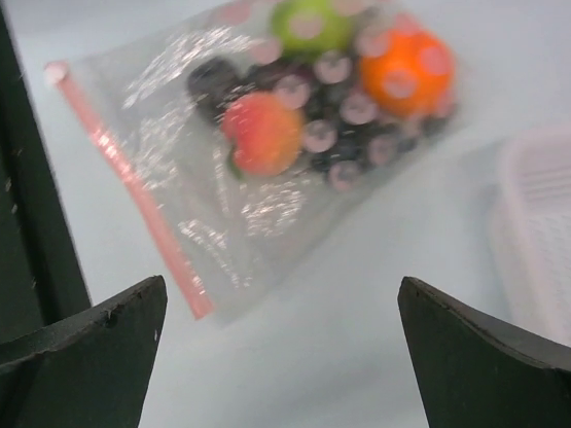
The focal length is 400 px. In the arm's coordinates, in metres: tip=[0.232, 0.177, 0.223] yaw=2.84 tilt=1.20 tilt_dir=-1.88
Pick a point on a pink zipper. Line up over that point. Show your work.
Pink zipper: at (190, 285)
Going straight down, the gripper lands at: (276, 333)
Error right in the image: about -0.077 m
Error up in the image: about 0.042 m
Image right, in the arm's axes = (cos(yaw), sin(yaw)) = (cos(2.84), sin(2.84)) = (-0.955, 0.297)
Image up, in the arm's axes = (-sin(yaw), cos(yaw)) = (-0.297, -0.955)
Move = error right * image right + error up * image up = -0.077 * (-0.955, 0.297) + 0.042 * (-0.297, -0.955) = (0.061, -0.063) m
Target = tip + move = (0.232, 0.177) + (0.061, -0.063) = (0.293, 0.114) m
Distance to move = sqrt(0.061^2 + (-0.063)^2) = 0.088 m
Lined up already (within 0.02 m)? 0.088 >= 0.02, so no
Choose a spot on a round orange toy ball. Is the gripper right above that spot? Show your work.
Round orange toy ball: at (405, 64)
Going straight down, the gripper lands at: (276, 333)
Error right in the image: about 0.105 m
Error up in the image: about 0.211 m
Image right, in the arm's axes = (cos(yaw), sin(yaw)) = (cos(2.84), sin(2.84)) = (-0.955, 0.297)
Image up, in the arm's axes = (-sin(yaw), cos(yaw)) = (-0.297, -0.955)
Move = error right * image right + error up * image up = 0.105 * (-0.955, 0.297) + 0.211 * (-0.297, -0.955) = (-0.163, -0.170) m
Target = tip + move = (0.232, 0.177) + (-0.163, -0.170) = (0.069, 0.007) m
Distance to move = sqrt((-0.163)^2 + (-0.170)^2) = 0.236 m
Lined up (within 0.02 m)? 0.236 >= 0.02, so no
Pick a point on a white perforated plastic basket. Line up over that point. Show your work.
White perforated plastic basket: at (549, 225)
Going straight down, the gripper lands at: (276, 333)
Error right in the image: about 0.257 m
Error up in the image: about 0.098 m
Image right, in the arm's axes = (cos(yaw), sin(yaw)) = (cos(2.84), sin(2.84)) = (-0.955, 0.297)
Image up, in the arm's axes = (-sin(yaw), cos(yaw)) = (-0.297, -0.955)
Move = error right * image right + error up * image up = 0.257 * (-0.955, 0.297) + 0.098 * (-0.297, -0.955) = (-0.275, -0.017) m
Target = tip + move = (0.232, 0.177) + (-0.275, -0.017) = (-0.043, 0.160) m
Distance to move = sqrt((-0.275)^2 + (-0.017)^2) = 0.276 m
Lined up already (within 0.02 m)? 0.276 >= 0.02, so no
